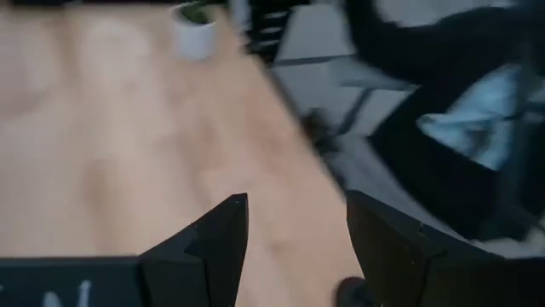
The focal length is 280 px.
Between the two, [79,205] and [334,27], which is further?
[334,27]

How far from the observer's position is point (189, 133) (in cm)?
44.0

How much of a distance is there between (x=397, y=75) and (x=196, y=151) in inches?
22.92

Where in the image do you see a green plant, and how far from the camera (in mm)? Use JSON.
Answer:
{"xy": [194, 30], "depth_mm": 487}

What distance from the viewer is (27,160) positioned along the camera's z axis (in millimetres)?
350

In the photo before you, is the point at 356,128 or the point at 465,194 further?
the point at 356,128

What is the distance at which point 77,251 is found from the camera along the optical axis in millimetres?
309

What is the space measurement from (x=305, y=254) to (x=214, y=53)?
428 mm

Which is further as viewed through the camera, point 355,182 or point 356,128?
point 356,128

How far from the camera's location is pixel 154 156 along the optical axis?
401mm

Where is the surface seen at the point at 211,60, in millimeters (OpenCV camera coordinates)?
(-127, -192, 552)

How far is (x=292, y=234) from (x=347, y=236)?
8.8 centimetres

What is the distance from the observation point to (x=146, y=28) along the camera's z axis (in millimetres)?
553

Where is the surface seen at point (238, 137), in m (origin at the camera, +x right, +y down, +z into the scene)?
(-0.061, -0.030, 0.461)

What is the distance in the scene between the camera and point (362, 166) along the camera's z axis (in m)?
0.718

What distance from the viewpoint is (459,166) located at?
62.8cm

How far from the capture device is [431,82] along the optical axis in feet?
2.272

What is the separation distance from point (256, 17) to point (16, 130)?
587 mm
